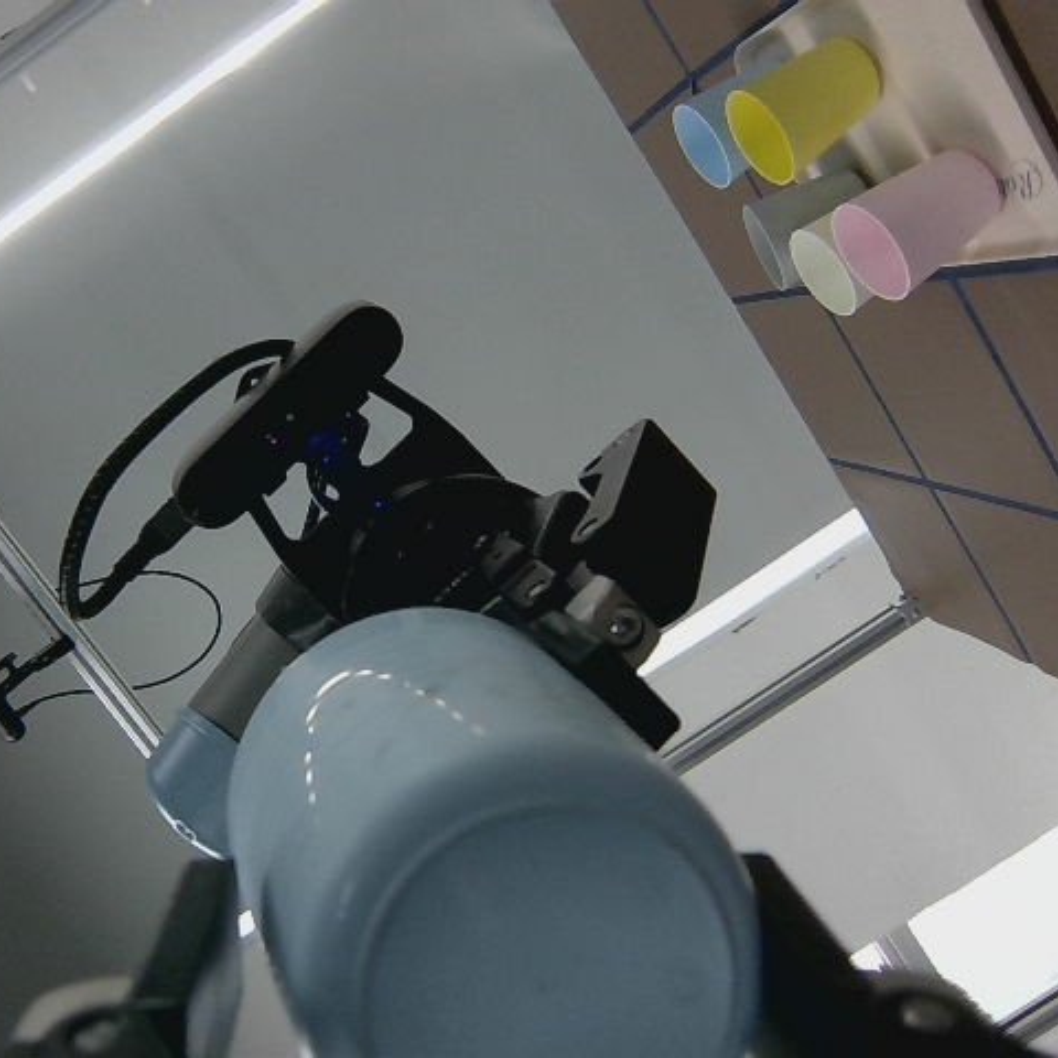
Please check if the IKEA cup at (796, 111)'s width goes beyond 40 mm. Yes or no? Yes.
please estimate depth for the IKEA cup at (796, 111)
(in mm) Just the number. 709
